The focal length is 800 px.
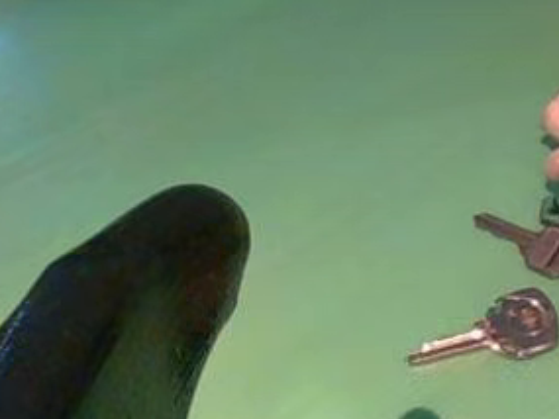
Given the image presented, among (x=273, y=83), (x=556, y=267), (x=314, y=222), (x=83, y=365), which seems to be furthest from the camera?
(x=273, y=83)

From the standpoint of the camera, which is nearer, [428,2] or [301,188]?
[301,188]

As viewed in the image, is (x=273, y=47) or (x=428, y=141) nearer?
(x=428, y=141)

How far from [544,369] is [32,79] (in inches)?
12.53

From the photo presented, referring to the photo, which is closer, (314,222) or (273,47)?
(314,222)

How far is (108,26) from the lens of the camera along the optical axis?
468mm

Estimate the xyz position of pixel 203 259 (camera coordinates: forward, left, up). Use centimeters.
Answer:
(9.2, 0.8, -0.6)

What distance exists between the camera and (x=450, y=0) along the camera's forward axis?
392mm

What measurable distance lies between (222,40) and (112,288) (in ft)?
1.182

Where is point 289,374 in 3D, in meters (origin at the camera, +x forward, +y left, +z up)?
(0.279, -0.004, -0.057)

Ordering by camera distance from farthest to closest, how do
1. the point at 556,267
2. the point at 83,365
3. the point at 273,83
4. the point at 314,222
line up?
1. the point at 273,83
2. the point at 314,222
3. the point at 556,267
4. the point at 83,365

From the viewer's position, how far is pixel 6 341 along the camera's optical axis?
0.239 ft

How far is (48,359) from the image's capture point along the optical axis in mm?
70

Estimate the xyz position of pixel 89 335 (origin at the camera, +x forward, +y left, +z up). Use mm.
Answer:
(72, 16, -11)

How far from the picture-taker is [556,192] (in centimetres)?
29.3

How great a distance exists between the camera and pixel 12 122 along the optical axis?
425 millimetres

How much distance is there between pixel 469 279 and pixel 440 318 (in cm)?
1.9

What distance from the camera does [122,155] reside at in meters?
0.383

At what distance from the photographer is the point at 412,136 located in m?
0.336

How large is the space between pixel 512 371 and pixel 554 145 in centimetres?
10.2

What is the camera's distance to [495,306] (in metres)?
0.268

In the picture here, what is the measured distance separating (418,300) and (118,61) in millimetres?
235

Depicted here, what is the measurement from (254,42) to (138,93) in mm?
64
